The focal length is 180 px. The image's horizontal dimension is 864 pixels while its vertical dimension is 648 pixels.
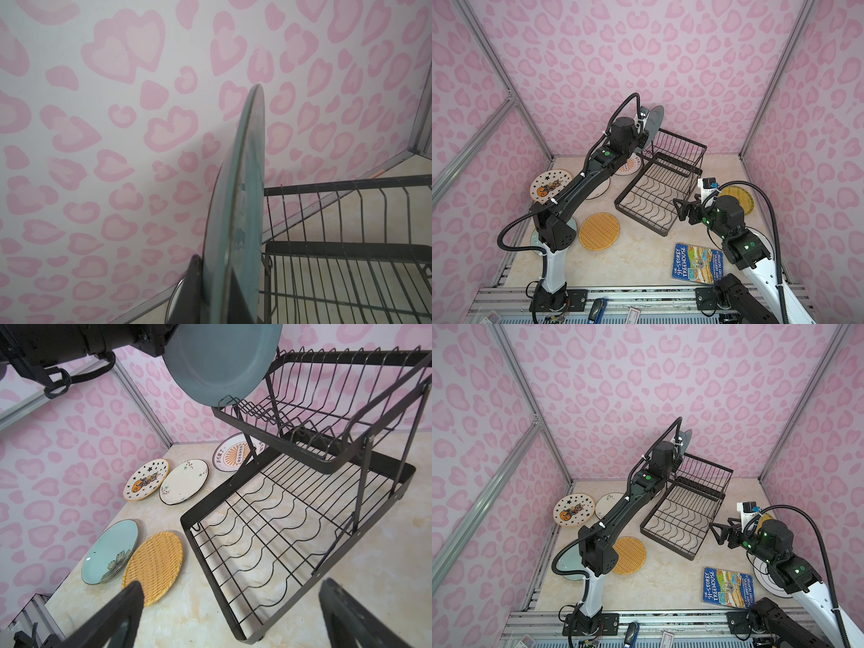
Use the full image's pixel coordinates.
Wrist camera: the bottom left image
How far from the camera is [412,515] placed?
1.009ft

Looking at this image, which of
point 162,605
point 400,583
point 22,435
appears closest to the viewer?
point 400,583

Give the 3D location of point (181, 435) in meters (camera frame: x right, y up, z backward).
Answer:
(-0.163, 0.230, -0.900)

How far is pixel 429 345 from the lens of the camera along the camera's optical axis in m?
0.326

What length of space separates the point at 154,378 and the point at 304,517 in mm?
721

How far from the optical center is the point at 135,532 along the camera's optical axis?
0.594 metres

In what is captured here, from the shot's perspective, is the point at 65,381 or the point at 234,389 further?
the point at 234,389

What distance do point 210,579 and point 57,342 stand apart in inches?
14.43

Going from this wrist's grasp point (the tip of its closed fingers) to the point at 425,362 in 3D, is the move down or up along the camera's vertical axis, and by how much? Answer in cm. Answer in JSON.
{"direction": "up", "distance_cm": 16.1}

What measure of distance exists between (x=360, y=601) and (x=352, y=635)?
30.4 centimetres

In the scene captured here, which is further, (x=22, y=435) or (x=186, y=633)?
(x=22, y=435)

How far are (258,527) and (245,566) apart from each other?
8.6 cm

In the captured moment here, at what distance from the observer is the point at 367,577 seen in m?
0.286

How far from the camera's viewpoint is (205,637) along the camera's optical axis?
341 millimetres

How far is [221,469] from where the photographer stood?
0.626 meters

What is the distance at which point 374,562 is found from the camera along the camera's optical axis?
292 millimetres

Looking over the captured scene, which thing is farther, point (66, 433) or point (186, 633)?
point (66, 433)

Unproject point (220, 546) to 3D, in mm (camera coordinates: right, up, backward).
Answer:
(12, -132, -423)

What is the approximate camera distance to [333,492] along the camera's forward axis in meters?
0.383

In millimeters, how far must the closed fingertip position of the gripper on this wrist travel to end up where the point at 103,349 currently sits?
248

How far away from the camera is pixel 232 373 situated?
13.17 inches

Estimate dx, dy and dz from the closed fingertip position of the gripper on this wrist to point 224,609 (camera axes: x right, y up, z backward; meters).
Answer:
(0.009, -0.152, -0.224)

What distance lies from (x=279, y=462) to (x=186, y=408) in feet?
1.501

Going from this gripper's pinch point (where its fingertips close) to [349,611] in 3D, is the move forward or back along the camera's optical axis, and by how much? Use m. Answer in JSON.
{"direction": "back", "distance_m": 0.031}

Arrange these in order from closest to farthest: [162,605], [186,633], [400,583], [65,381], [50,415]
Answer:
[65,381] < [400,583] < [186,633] < [162,605] < [50,415]

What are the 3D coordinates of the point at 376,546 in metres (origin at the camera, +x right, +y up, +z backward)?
(0.290, -0.102, -0.305)

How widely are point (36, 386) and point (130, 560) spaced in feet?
1.915
